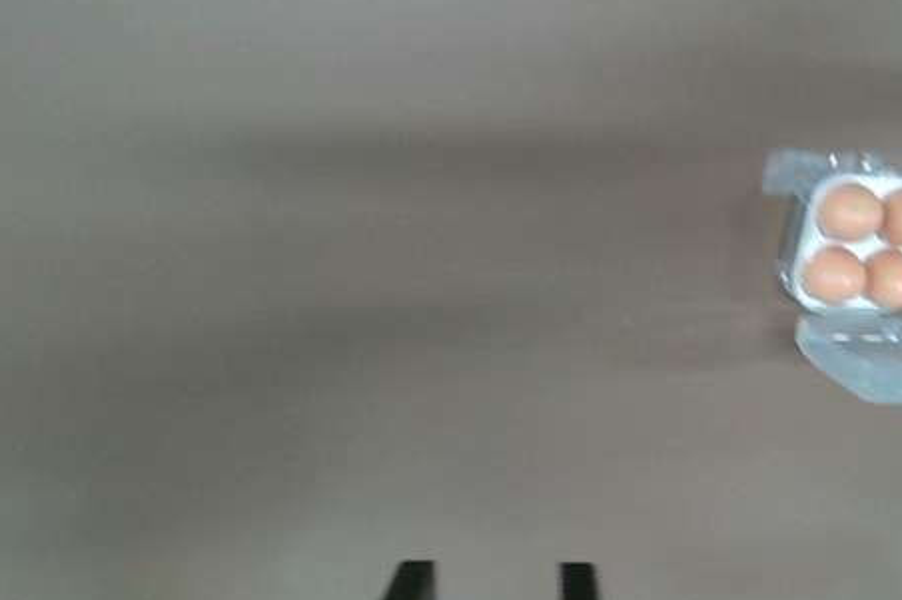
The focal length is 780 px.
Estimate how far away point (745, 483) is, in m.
0.663
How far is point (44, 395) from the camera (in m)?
0.500
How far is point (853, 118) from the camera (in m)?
0.541
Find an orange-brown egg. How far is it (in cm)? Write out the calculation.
Position in the image: (895, 282)
Edges: (895, 250), (895, 309)
Apparent size = 309 - 250 = 59 px
Real size ≈ 4.3 cm
Distance = focal length · real size / apparent size = 780 · 4.3 / 59 = 56.8 cm
